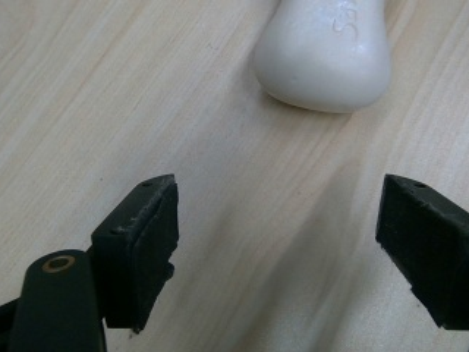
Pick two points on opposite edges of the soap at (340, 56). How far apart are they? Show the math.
True span ≈ 5.1 cm
Edge pixels: (252, 56), (390, 56)
Span in pixels = 390 − 252 = 138 px
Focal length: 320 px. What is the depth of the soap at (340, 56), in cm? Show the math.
Depth = focal length × true span / span in pixels = 320 × 5.1 / 138 = 11.8 cm
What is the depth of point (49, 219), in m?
0.14
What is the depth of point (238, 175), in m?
0.14
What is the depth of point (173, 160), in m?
0.14
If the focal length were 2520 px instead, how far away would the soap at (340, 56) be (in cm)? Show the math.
Depth = focal length × true span / span in pixels = 2520 × 5.1 / 138 = 93.1 cm
